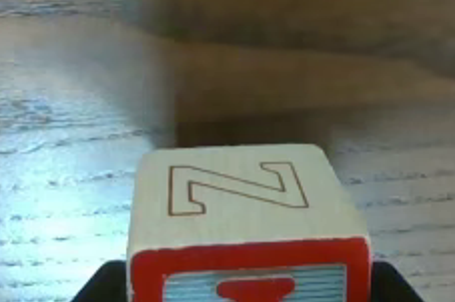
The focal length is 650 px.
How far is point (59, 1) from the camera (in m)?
0.112
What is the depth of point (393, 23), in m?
0.114
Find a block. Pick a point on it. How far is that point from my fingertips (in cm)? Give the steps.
Where the fingertips would meet: pixel (237, 296), depth ~ 9.5 cm
Block: pixel (249, 249), depth ~ 7.7 cm
Forward = object depth - fingertip depth = 7.7 - 9.5 = -1.8 cm
Right of the fingertips ~ 0.2 cm
Down from the fingertips ~ -1.2 cm
Distance = sqrt(forward**2 + right**2 + down**2) = sqrt((-1.8)**2 + 0.2**2 + (-1.2)**2) = 2.2 cm
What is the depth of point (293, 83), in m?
0.117
